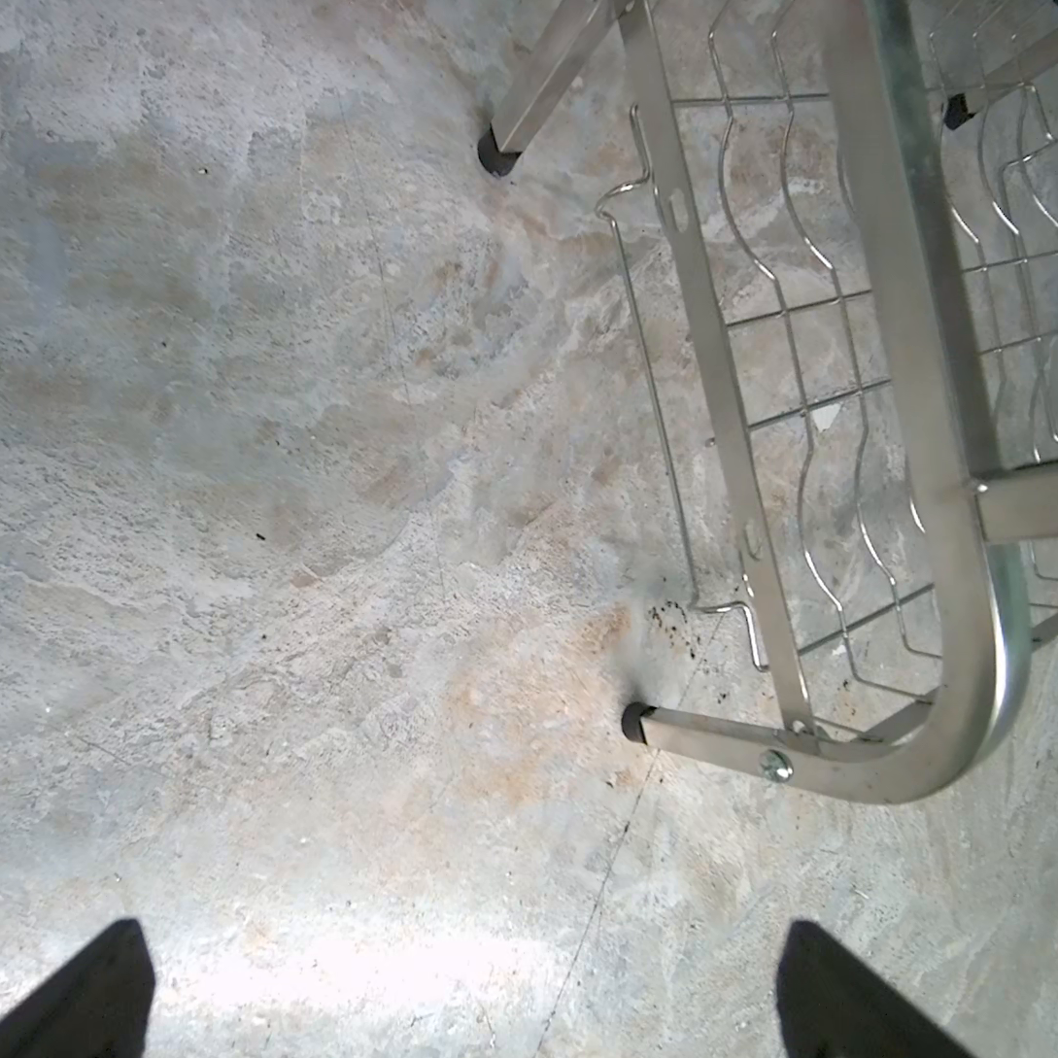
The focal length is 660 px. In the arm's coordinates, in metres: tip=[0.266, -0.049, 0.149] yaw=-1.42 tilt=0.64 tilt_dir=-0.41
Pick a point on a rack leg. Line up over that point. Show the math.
Rack leg: at (557, 63)
Going straight down, the gripper lands at: (306, 759)
Offset right in the picture ≈ 0.069 m
Offset up in the picture ≈ 0.211 m
Picture right, in the arm's axes = (cos(yaw), sin(yaw)) = (cos(-1.42), sin(-1.42)) = (0.150, -0.989)
Picture up, in the arm's axes = (-sin(yaw), cos(yaw)) = (0.989, 0.150)
Move = offset right × picture right + offset up × picture up = 0.069 × (0.150, -0.989) + 0.211 × (0.989, 0.150) = (0.219, -0.037) m
Target = tip + move = (0.266, -0.049) + (0.219, -0.037) = (0.485, -0.086) m
Distance to move = √(0.219² + (-0.037)²) = 0.222 m
Lined up before moving (within 0.02 m)? 0.222 ≥ 0.02, so no
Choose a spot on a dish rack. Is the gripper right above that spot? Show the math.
Dish rack: at (880, 270)
Going straight down, the gripper lands at: (306, 759)
Offset right in the picture ≈ 0.095 m
Offset up in the picture ≈ 0.112 m
Picture right, in the arm's axes = (cos(yaw), sin(yaw)) = (cos(-1.42), sin(-1.42)) = (0.150, -0.989)
Picture up, in the arm's axes = (-sin(yaw), cos(yaw)) = (0.989, 0.150)
Move = offset right × picture right + offset up × picture up = 0.095 × (0.150, -0.989) + 0.112 × (0.989, 0.150) = (0.125, -0.077) m
Target = tip + move = (0.266, -0.049) + (0.125, -0.077) = (0.391, -0.126) m
Distance to move = √(0.125² + (-0.077)²) = 0.147 m
Lined up (within 0.02 m)? 0.147 ≥ 0.02, so no
